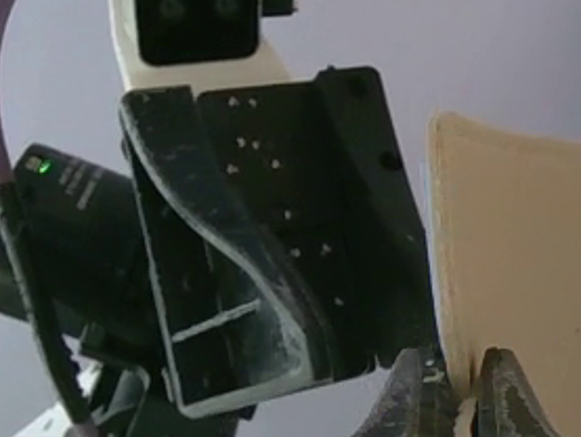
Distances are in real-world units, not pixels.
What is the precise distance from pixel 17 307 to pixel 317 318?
21.2 cm

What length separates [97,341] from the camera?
0.385 meters

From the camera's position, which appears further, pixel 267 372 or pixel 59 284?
pixel 59 284

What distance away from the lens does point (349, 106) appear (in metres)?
0.301

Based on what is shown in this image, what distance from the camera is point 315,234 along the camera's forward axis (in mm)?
293

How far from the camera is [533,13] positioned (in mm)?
794

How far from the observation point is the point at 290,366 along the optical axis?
229 mm

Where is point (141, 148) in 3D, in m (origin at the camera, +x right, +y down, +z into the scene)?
(-0.042, -0.020, 0.283)

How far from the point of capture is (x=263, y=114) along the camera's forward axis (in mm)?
307

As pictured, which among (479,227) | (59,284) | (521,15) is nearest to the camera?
(479,227)

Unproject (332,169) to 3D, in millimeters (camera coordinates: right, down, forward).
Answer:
(15, -16, 300)

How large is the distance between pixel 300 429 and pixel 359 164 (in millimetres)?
577

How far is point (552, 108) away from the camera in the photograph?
79.7 centimetres

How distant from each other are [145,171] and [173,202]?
27mm

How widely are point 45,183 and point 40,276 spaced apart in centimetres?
3.4

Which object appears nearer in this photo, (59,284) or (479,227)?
(479,227)

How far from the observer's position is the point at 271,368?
0.244m

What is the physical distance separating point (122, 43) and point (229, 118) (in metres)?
0.046

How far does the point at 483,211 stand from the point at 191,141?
15.1 centimetres

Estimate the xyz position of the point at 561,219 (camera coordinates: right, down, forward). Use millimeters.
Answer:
(50, 0, 163)

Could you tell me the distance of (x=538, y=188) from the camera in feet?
0.526

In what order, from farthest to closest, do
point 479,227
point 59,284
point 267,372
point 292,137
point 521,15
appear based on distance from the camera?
point 521,15 > point 59,284 > point 292,137 > point 267,372 > point 479,227
